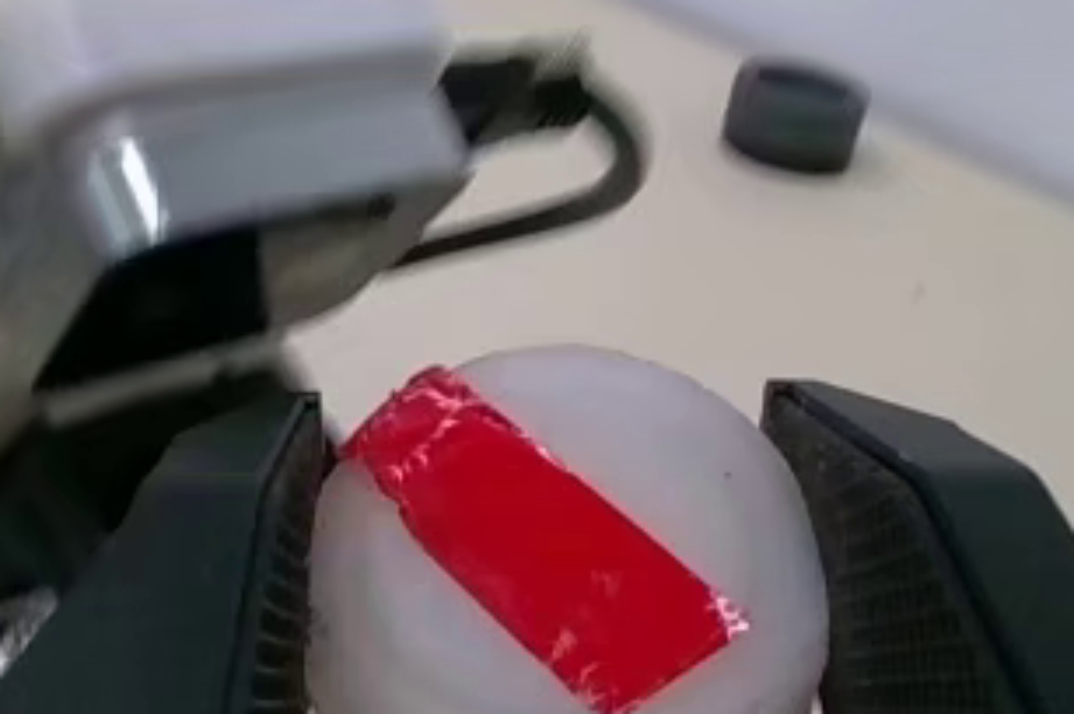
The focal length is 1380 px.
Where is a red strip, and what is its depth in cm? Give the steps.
Location: (543, 551)
Endpoints: (386, 405), (680, 675)
Size in the image = √((680 - 386)² + (675 - 405)²) = 399 px
True size ≈ 2.6 cm
Distance from the camera = focal length · true size / size in the image = 1380 · 2.6 / 399 = 9.0 cm
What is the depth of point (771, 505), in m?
0.089
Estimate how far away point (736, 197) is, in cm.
64.8
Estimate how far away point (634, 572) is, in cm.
8.3
